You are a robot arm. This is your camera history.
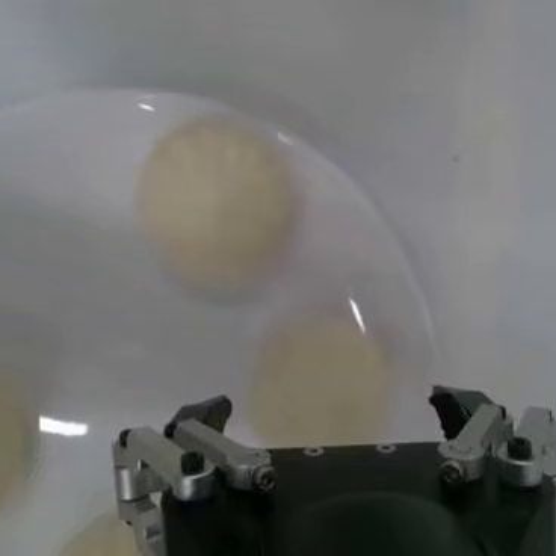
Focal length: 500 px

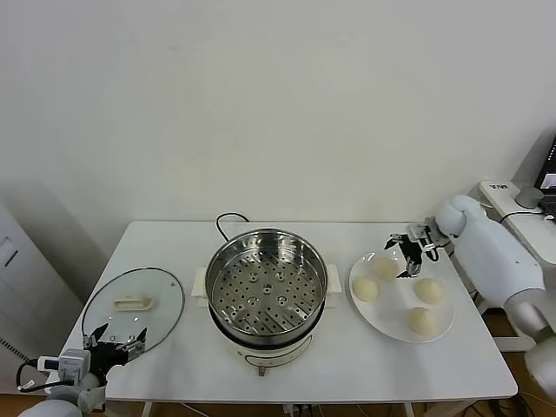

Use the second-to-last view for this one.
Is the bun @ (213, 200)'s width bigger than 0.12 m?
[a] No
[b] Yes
a
